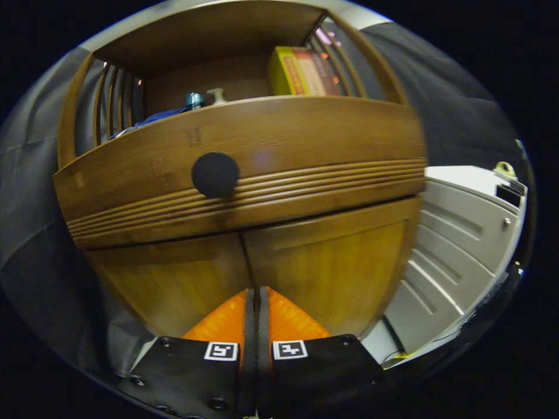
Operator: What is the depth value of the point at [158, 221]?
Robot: approximately 164 millimeters
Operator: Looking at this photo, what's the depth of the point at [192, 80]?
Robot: approximately 449 millimeters
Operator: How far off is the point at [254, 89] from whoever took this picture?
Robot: approximately 493 millimeters
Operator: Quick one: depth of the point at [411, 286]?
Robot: approximately 363 millimeters
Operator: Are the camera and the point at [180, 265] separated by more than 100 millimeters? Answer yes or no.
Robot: yes
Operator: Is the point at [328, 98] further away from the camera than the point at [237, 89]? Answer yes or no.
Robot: no
